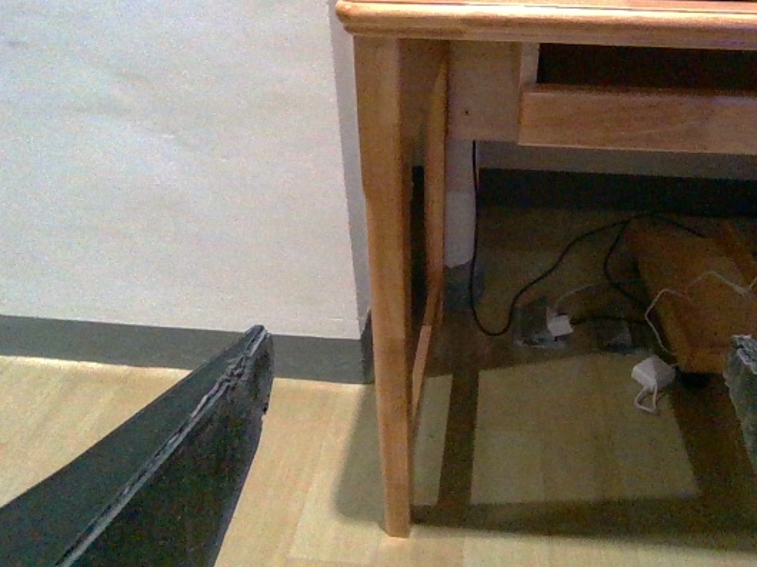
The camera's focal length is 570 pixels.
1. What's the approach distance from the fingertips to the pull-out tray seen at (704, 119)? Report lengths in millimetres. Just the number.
343
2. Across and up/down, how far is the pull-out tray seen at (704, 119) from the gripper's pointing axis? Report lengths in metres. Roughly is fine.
right 0.19; down 0.07
